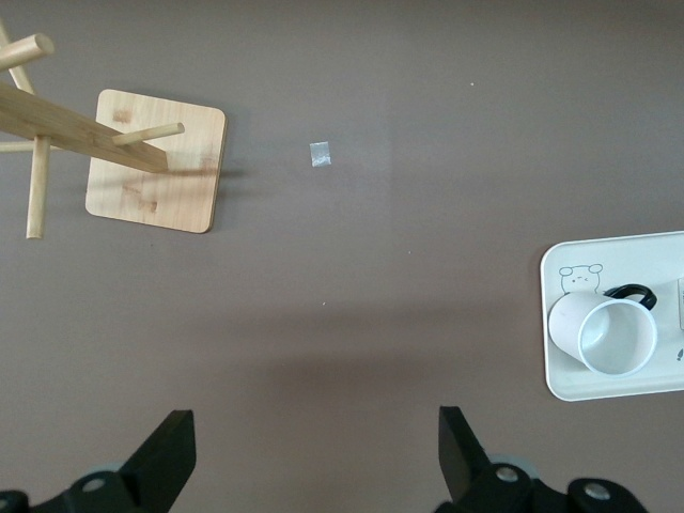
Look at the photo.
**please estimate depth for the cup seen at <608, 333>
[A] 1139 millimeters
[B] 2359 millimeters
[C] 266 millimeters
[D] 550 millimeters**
[D] 550 millimeters

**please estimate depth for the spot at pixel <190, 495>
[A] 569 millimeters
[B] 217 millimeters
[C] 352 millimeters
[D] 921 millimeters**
[A] 569 millimeters

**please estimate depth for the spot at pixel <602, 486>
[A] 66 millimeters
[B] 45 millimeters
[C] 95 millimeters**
[C] 95 millimeters

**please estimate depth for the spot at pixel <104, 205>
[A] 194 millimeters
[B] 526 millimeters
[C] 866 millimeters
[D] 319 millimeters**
[B] 526 millimeters

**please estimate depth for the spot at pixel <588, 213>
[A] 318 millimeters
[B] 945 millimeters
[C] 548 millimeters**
[C] 548 millimeters

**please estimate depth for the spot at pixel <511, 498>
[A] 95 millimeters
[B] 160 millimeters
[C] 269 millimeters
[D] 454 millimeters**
[A] 95 millimeters

